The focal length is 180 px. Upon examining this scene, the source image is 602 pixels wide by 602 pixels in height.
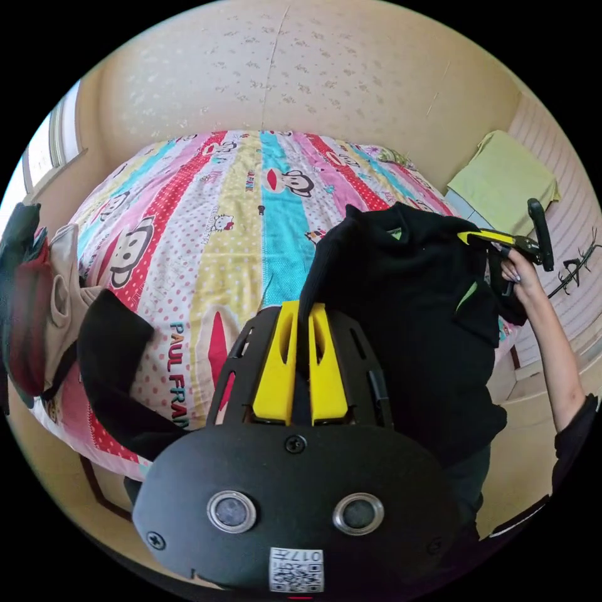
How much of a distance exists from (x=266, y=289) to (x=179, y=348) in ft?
0.568

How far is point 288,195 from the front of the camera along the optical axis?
0.477 m

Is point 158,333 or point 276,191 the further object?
point 276,191

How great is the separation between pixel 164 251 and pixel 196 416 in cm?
32.9

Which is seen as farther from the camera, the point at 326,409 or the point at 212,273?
the point at 212,273

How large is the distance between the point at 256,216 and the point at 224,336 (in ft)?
1.028

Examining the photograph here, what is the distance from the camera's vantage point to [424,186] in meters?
0.939

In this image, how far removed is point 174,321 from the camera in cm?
24.1

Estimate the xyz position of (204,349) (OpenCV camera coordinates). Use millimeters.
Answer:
(-142, 61, 230)

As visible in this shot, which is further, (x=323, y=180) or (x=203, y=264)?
(x=323, y=180)

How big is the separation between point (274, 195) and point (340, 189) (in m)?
0.279

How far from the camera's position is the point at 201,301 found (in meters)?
0.268

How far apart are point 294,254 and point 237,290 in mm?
142

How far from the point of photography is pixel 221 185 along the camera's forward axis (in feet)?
1.452

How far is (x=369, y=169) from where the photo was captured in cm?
82.1

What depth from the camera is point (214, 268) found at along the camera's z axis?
1.004 ft

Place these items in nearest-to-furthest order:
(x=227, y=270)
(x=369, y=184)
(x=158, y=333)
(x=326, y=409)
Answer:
(x=326, y=409) < (x=158, y=333) < (x=227, y=270) < (x=369, y=184)

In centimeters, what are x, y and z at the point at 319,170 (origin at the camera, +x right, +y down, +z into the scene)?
(7.8, -61.9, 66.3)

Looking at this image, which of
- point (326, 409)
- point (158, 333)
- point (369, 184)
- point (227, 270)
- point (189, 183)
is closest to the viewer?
point (326, 409)

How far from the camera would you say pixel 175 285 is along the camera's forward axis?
273mm

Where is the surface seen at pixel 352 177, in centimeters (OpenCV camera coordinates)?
(23.1, -60.2, 67.6)

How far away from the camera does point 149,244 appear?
0.305 metres

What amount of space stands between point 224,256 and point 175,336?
177 mm
